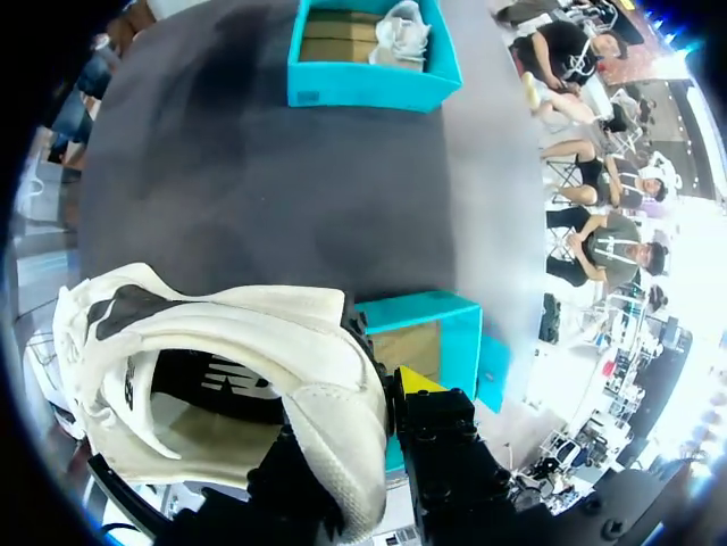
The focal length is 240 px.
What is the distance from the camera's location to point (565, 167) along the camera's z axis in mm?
1500

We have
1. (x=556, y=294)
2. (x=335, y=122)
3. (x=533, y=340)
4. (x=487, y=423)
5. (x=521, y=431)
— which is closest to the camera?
(x=335, y=122)

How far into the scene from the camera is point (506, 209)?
54.4 cm

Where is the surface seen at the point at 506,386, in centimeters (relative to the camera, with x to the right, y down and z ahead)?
(59.2, 49.8, 93.0)

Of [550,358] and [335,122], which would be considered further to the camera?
[550,358]

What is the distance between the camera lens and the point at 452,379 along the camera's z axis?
49.9 cm

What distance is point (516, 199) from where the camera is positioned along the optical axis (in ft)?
1.806

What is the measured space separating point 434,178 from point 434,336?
34.9 centimetres

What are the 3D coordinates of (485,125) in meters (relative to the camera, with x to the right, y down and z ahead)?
(0.276, -0.402, 0.485)

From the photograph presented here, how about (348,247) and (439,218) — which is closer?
(348,247)

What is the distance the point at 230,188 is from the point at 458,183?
0.474m

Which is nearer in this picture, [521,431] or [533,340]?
[533,340]

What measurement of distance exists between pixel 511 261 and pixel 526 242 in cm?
8.4

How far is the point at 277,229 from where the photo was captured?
1.296ft

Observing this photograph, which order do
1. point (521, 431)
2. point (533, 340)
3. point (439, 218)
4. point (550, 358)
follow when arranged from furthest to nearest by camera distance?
1. point (521, 431)
2. point (550, 358)
3. point (533, 340)
4. point (439, 218)

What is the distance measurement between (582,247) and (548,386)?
92.4 cm

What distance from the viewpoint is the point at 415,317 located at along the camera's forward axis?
0.356 meters

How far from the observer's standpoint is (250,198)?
0.368 metres

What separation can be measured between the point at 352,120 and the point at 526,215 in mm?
521

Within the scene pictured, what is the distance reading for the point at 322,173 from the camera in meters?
0.400

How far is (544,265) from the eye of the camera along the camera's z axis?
637mm

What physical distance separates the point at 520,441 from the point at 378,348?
3.563 metres

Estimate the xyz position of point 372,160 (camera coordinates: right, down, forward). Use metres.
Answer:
(-0.015, -0.230, 0.424)
